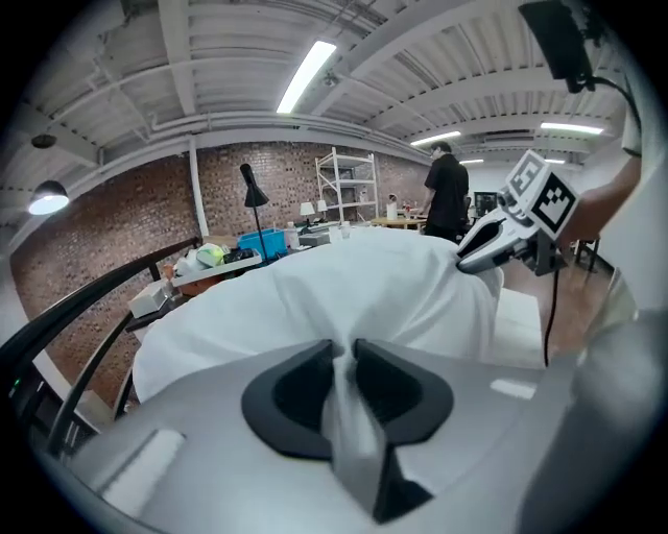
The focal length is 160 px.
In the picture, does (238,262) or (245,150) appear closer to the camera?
(238,262)

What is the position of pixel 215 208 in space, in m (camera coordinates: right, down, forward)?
(-1.949, -0.870, 2.064)

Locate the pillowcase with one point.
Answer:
[344, 292]

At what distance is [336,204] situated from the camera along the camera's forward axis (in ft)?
9.554

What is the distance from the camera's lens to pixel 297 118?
2.022m

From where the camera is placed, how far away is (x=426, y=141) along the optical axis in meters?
2.847

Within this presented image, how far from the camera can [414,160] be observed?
4377 millimetres

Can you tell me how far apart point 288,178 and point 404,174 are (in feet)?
11.752

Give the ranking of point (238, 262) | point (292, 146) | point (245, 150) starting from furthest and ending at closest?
point (292, 146)
point (245, 150)
point (238, 262)

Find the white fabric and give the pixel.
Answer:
(344, 403)

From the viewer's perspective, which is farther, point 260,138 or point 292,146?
point 292,146

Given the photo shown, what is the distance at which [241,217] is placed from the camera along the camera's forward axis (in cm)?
232.6

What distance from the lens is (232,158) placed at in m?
2.009

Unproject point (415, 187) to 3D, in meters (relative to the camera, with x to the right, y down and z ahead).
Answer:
(2.594, -2.538, 4.695)

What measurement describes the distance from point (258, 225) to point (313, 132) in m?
3.083

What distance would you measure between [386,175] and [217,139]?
3896 mm

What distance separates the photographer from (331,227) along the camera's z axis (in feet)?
3.934

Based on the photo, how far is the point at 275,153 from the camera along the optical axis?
236.7 centimetres

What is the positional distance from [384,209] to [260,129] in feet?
11.050
